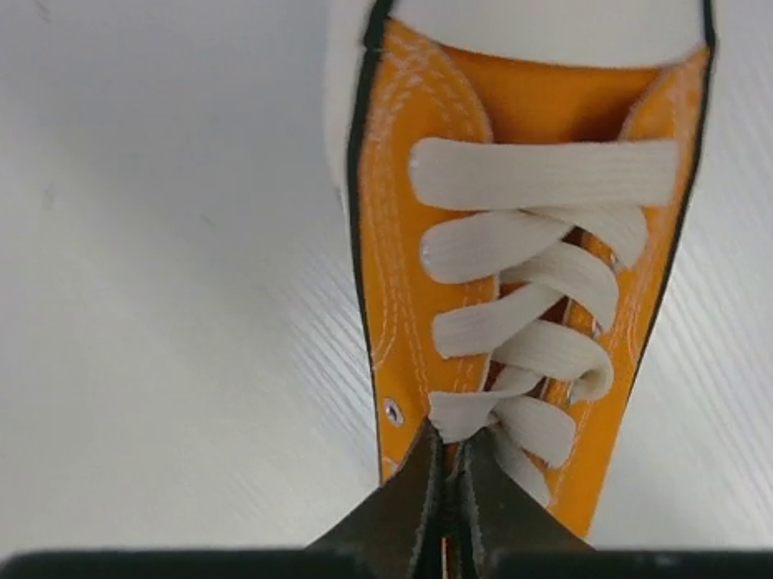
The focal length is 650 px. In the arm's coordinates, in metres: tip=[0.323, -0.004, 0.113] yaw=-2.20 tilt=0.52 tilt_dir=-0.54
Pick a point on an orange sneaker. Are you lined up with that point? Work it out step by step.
Orange sneaker: pixel (520, 82)
Spot straight below the gripper: (466, 300)
Gap right in the image ≈ 0.013 m
Gap up in the image ≈ 0.074 m
Image right, in the arm's axes = (cos(yaw), sin(yaw)) = (cos(-2.20), sin(-2.20)) = (-0.589, -0.808)
Image up, in the arm's axes = (-sin(yaw), cos(yaw)) = (0.808, -0.589)
Move = gap right · image right + gap up · image up = 0.013 · (-0.589, -0.808) + 0.074 · (0.808, -0.589) = (0.052, -0.054) m
Target = tip + move = (0.323, -0.004) + (0.052, -0.054) = (0.375, -0.058) m
Distance to move = √(0.052² + (-0.054)²) = 0.075 m
Lined up (within 0.02 m)? 0.075 ≥ 0.02, so no
